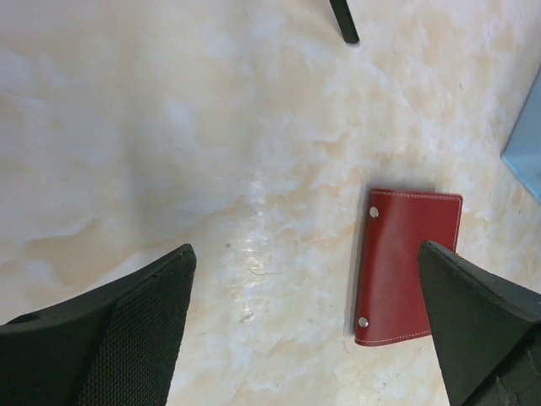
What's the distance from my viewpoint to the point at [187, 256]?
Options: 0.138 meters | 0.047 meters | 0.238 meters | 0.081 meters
0.138 meters
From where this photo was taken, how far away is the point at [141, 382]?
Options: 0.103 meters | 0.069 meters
0.103 meters
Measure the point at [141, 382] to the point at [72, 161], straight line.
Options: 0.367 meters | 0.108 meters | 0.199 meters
0.108 meters
